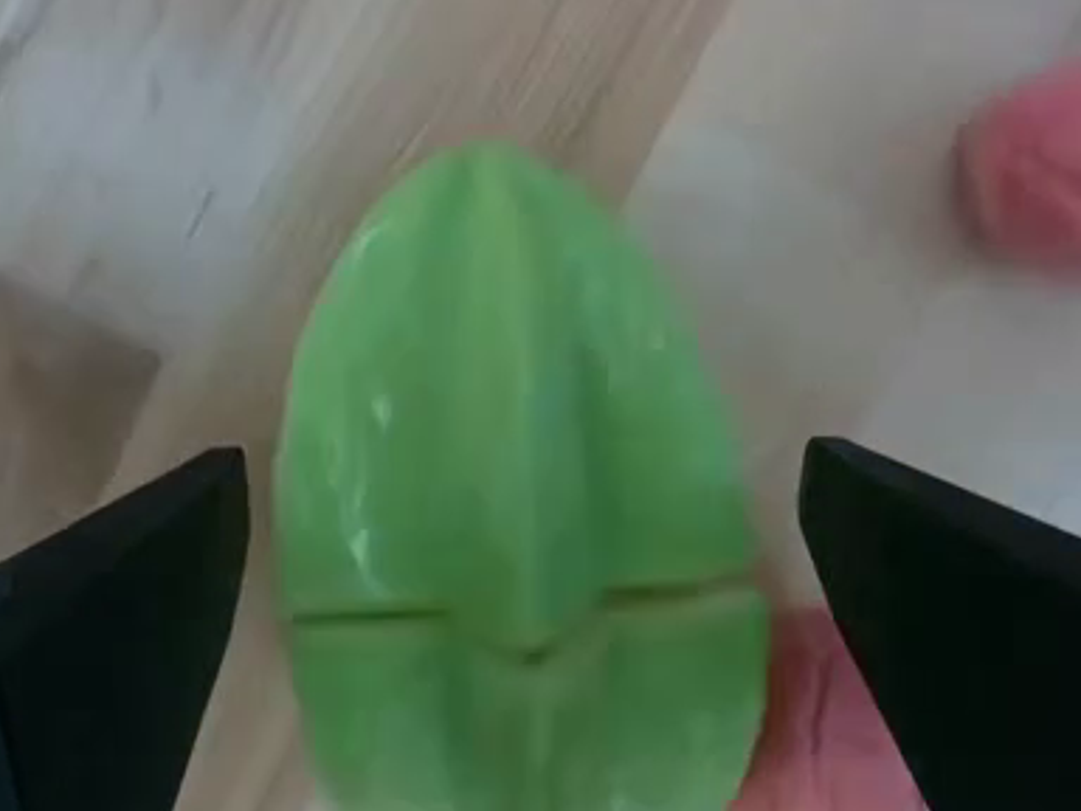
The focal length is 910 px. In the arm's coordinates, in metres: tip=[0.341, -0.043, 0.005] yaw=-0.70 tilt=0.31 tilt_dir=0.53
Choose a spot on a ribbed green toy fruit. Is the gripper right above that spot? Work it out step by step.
Ribbed green toy fruit: pixel (525, 609)
Spot straight below the gripper: (520, 484)
Gap right in the image ≈ -0.005 m
Gap up in the image ≈ -0.005 m
Image right, in the arm's axes = (cos(yaw), sin(yaw)) = (cos(-0.70), sin(-0.70)) = (0.765, -0.644)
Image up, in the arm's axes = (-sin(yaw), cos(yaw)) = (0.644, 0.765)
Move = gap right · image right + gap up · image up = -0.005 · (0.765, -0.644) + (-0.005) · (0.644, 0.765) = (-0.007, -0.001) m
Target = tip + move = (0.341, -0.043) + (-0.007, -0.001) = (0.334, -0.044) m
Length of the move = √((-0.007)² + (-0.001)²) = 0.007 m
Lined up (within 0.02 m)? 0.007 < 0.02, so yes
